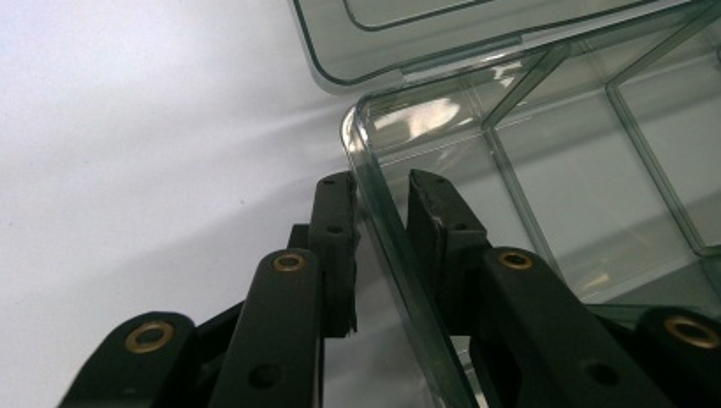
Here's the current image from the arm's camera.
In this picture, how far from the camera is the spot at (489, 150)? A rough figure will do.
approximately 12 centimetres
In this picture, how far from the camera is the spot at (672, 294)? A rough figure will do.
approximately 12 centimetres
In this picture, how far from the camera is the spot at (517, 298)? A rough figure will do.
approximately 6 centimetres
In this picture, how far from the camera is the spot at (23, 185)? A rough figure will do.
approximately 10 centimetres
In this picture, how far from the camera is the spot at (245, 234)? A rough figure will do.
approximately 11 centimetres
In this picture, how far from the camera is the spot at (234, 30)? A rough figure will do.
approximately 12 centimetres
